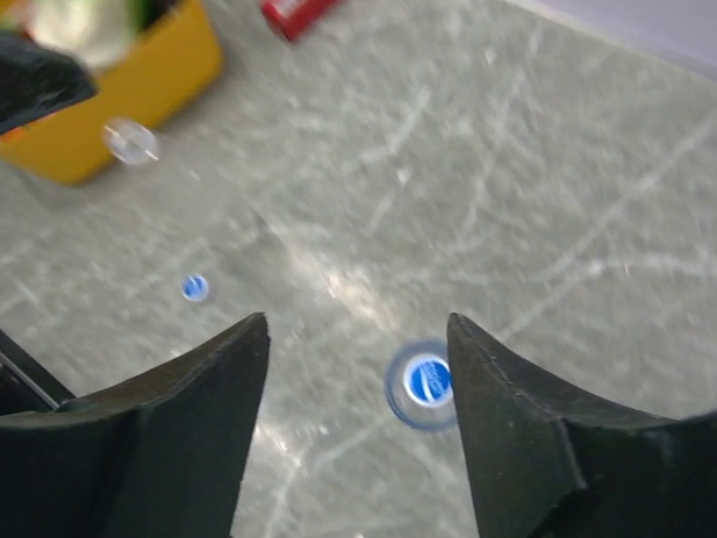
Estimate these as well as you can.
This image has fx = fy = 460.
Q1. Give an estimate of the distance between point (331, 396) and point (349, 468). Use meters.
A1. Approximately 0.072 meters.

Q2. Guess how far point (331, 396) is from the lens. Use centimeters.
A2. It's 47.6 centimeters away.

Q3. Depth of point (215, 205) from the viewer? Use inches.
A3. About 22.0 inches.

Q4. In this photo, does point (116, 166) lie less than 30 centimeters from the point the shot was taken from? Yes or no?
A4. no

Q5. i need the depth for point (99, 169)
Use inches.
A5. I'd say 23.6 inches.

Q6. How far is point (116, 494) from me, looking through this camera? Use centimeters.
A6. Roughly 6.4 centimeters.

